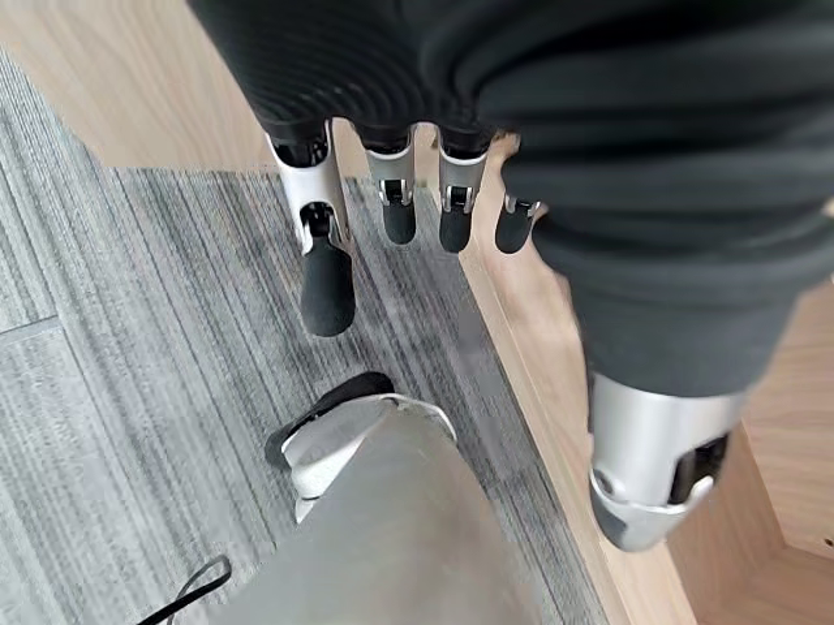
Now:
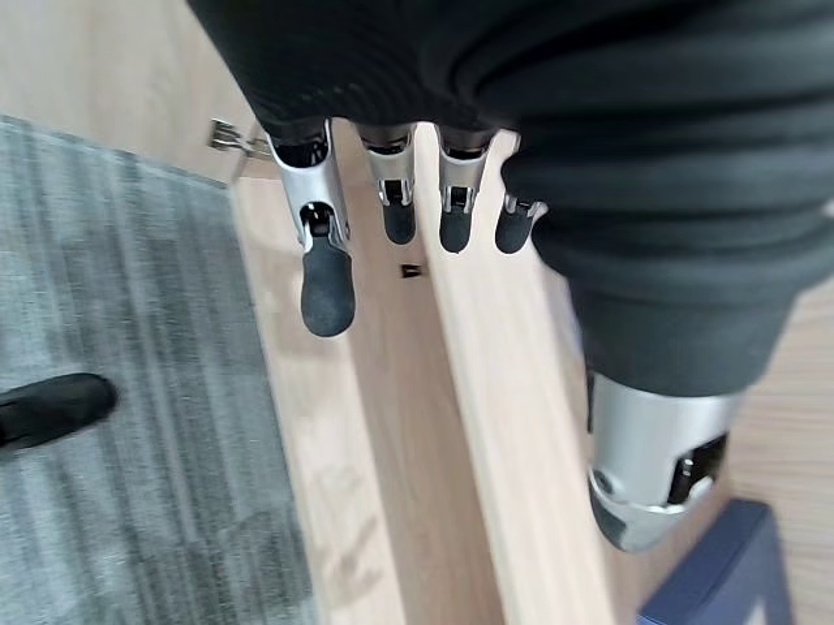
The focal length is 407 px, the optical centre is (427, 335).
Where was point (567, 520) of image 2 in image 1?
out of view
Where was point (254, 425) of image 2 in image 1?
[494, 395]
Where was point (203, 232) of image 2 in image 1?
[417, 232]
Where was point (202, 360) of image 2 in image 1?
[442, 345]
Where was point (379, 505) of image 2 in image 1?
hidden
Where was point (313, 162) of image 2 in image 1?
on the gripper
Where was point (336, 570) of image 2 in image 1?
hidden
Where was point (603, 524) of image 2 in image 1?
on the gripper
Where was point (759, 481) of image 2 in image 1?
out of view
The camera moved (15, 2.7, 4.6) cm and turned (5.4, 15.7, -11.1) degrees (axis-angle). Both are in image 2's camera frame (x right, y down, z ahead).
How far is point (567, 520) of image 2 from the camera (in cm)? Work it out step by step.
Same point in image 1: out of view, so can't triangulate
Estimated depth: about 26.8 cm
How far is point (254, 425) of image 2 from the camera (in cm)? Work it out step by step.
Same point in image 1: (494, 395)
Lens distortion: small
With the camera's turn undone = (494, 395) rotated by (-5.4, -15.7, 11.1) degrees = (366, 436)
Disparity in x = 366 - 254 = 112 px
Pixels from centre = 366 - 427 = -61 px
Depth = (focal length * move right - pixels from centre * move ahead) / disparity = (407 * 15 - (-61) * 4.6) / 112 = (6105 - (-280.6)) / 112 = 6385.6 / 112 = 57.0 cm
